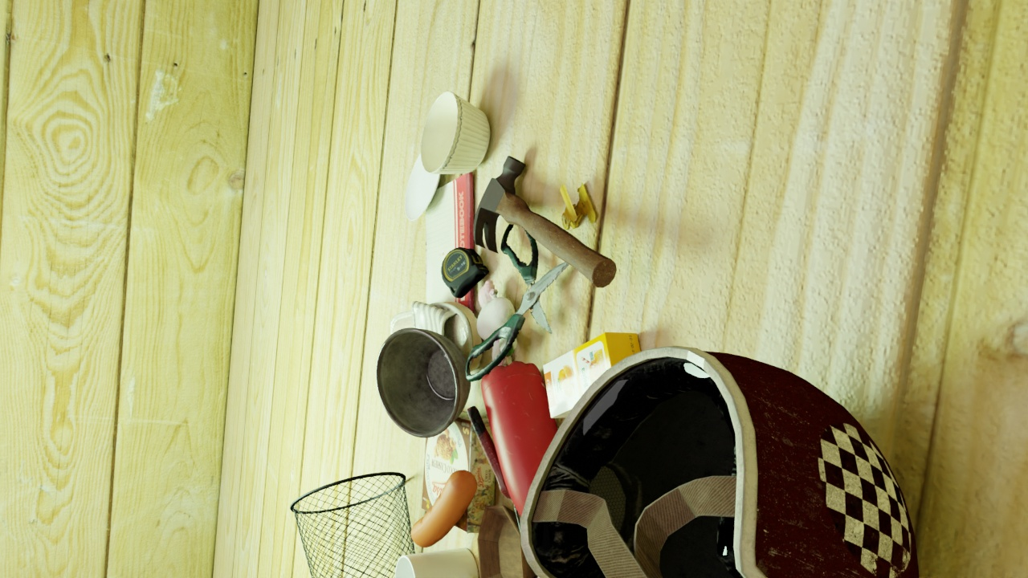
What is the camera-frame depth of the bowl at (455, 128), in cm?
103.3
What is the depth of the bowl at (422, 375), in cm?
98.1
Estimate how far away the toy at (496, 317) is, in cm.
93.7
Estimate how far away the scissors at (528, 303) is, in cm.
88.9
